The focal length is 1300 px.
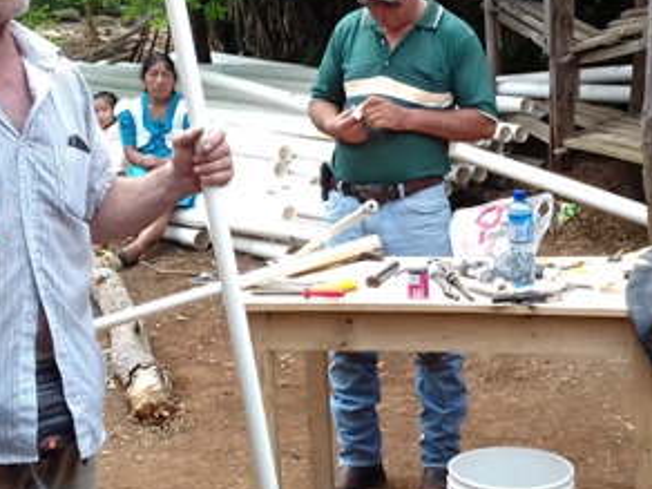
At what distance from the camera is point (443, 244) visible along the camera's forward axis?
4623mm

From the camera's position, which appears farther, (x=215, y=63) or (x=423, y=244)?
(x=215, y=63)

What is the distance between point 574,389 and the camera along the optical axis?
602 centimetres

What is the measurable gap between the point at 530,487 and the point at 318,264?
1048 mm

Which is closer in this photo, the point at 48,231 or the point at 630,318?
the point at 48,231

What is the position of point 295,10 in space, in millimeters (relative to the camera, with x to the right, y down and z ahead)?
(-290, -2256, 12434)

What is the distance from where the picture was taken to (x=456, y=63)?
4.41 metres

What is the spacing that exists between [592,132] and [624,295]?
4445mm

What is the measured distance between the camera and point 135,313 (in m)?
4.98

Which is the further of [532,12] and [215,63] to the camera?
[215,63]

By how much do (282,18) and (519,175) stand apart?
5.52 m

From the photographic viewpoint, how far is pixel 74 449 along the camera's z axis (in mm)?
2766

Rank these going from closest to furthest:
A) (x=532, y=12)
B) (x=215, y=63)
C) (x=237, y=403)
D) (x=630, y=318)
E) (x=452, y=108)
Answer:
(x=630, y=318) → (x=452, y=108) → (x=237, y=403) → (x=532, y=12) → (x=215, y=63)

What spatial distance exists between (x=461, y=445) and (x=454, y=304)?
1457mm

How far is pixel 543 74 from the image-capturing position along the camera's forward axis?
9.77 m

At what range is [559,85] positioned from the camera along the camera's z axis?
326 inches

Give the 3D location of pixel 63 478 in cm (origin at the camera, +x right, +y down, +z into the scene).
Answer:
(-54, 48, 278)

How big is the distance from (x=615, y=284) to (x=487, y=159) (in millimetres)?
3799

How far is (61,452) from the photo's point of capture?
9.02ft

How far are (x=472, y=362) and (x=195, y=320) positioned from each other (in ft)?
5.45

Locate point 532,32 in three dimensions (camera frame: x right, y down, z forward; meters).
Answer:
(1.46, -1.50, 9.01)

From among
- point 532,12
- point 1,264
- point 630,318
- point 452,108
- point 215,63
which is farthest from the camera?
point 215,63

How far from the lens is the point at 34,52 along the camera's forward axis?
2780mm
